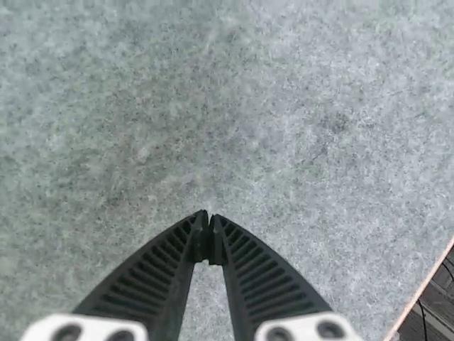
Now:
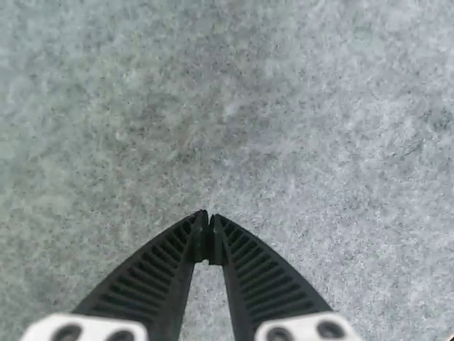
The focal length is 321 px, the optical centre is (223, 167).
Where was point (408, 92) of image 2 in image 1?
[302, 105]
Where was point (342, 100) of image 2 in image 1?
[246, 123]
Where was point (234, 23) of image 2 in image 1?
[135, 77]
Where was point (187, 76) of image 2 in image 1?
[102, 129]
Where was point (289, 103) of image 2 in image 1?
[198, 135]
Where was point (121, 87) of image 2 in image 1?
[43, 151]
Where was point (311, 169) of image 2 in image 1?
[231, 188]
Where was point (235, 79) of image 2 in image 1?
[145, 123]
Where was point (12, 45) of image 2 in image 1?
out of view
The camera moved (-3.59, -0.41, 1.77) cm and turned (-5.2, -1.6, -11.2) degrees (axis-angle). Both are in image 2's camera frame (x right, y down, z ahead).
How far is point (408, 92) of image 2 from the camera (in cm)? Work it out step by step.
Same point in image 1: (302, 105)
Lens distortion: small
Without the rotation = (302, 105) rotated by (5.2, 1.6, 11.2) degrees = (327, 92)
Disparity in x = 327 - 408 = -81 px
Pixels from centre = 327 - 223 = 104 px
Depth = (focal length * move right - pixels from centre * move ahead) / disparity = (321 * (-3.59) - 104 * 1.77) / (-81) = (-1152.39 - 184.08) / (-81) = -1336.47 / (-81) = 16.5 cm
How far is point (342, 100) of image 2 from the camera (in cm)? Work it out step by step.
Same point in image 1: (246, 123)
Lens distortion: small
Without the rotation = (246, 123) rotated by (5.2, 1.6, 11.2) degrees = (267, 99)
Disparity in x = 267 - 342 = -75 px
Pixels from centre = 267 - 223 = 44 px
Depth = (focal length * move right - pixels from centre * move ahead) / disparity = (321 * (-3.59) - 44 * 1.77) / (-75) = (-1152.39 - 77.88) / (-75) = -1230.27 / (-75) = 16.4 cm
